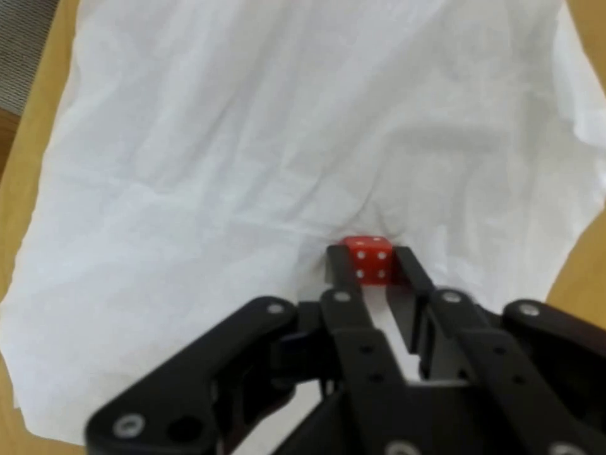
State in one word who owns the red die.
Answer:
Unknown
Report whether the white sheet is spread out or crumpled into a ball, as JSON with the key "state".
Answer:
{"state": "spread out"}
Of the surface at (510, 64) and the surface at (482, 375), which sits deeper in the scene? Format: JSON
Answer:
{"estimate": "surface at (510, 64)"}
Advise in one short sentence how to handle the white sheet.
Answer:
Lift it gently by its edges so it doesn't tear.
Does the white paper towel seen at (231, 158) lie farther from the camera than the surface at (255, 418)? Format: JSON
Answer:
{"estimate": true}
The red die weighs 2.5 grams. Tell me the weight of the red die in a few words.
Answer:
It weighs 2.5 grams.
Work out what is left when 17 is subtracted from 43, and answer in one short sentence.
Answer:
Subtracting 17 from 43 leaves 26.
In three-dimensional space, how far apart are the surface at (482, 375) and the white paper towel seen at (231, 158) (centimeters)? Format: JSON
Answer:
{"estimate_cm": 11.0}
